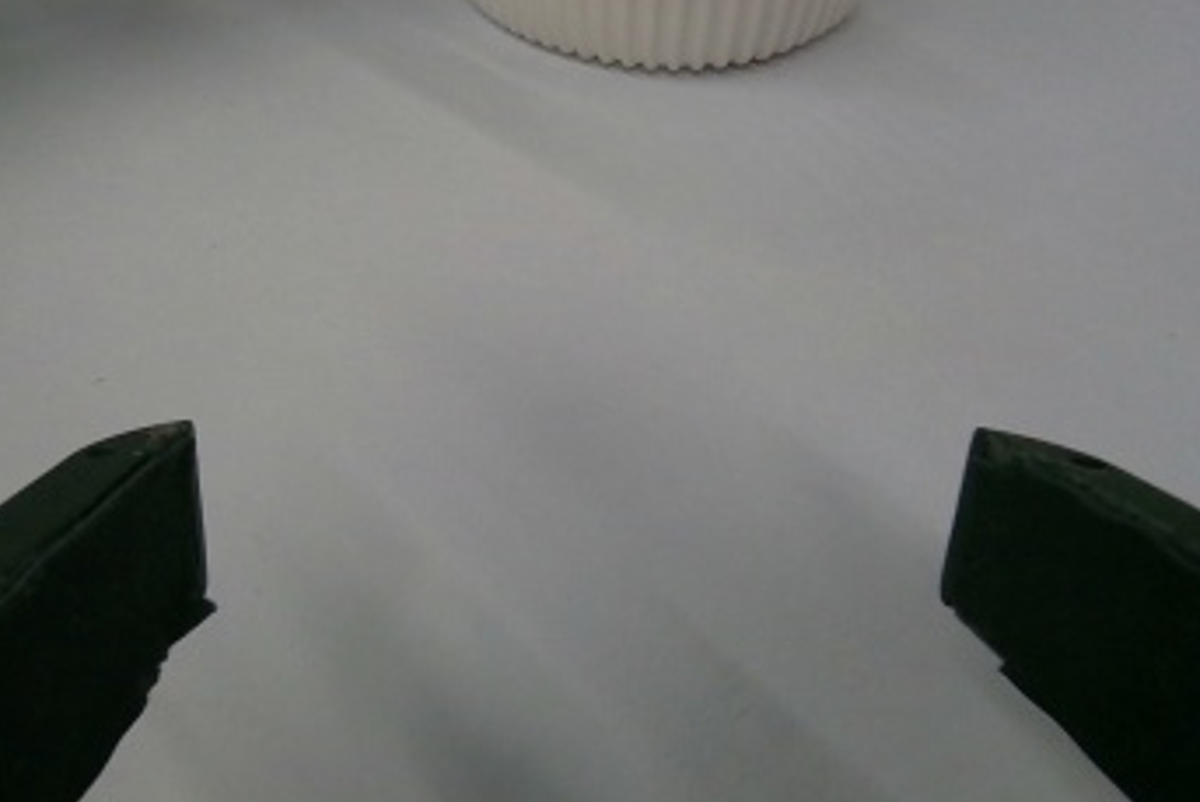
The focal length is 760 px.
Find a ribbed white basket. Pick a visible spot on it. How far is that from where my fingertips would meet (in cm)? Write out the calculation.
Where the fingertips would meet: pixel (555, 433), depth ≈ 11.2 cm
Ribbed white basket: pixel (680, 19), depth ≈ 22.0 cm
Forward = object depth − fingertip depth = 22.0 − 11.2 = 10.8 cm
Right of the fingertips ≈ 4.5 cm
Down from the fingertips ≈ -11.4 cm
Total distance = √(forward² + right² + down²) = √(10.8² + 4.5² + (-11.4)²) = 16.3 cm
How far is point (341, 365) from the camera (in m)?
0.17
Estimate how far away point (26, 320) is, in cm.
19.3
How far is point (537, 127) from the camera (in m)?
0.22
